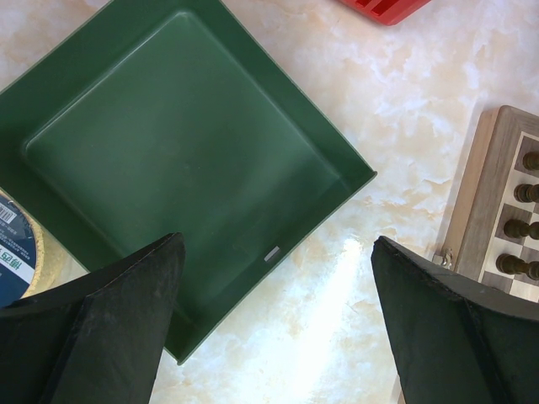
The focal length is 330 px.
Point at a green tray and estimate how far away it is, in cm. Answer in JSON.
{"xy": [168, 160], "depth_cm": 26.6}
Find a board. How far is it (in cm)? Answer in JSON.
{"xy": [484, 194], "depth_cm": 28.1}
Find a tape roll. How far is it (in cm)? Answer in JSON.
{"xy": [13, 248], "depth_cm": 21.7}
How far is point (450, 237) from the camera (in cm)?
29.7
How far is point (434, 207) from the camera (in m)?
0.30
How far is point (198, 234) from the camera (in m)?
0.27
